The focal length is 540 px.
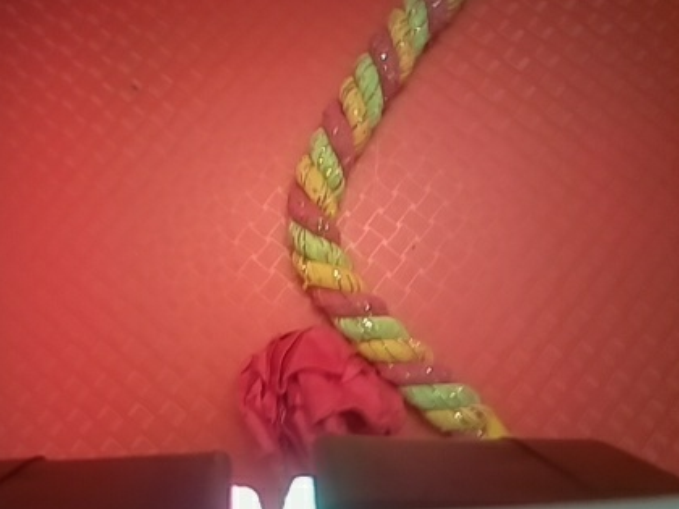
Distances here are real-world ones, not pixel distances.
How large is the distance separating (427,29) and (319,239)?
0.085m

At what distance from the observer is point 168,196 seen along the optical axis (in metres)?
0.188

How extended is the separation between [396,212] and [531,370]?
7.1 cm

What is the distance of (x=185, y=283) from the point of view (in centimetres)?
18.4

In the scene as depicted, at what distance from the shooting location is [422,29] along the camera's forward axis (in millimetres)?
193

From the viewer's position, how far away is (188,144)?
0.626 feet

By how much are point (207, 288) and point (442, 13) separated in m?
0.127

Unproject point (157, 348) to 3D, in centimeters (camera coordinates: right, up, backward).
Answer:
(-6.3, -3.3, -18.0)

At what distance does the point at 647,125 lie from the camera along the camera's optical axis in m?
0.206

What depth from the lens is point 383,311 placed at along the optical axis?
17.7 cm

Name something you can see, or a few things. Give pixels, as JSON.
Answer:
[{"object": "cloth wad", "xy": [311, 396]}]

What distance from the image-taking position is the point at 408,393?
173 mm

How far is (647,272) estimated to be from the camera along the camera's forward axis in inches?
7.80

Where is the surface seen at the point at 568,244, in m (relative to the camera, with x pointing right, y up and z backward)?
(0.080, 0.003, -0.197)

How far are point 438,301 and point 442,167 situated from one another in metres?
0.047
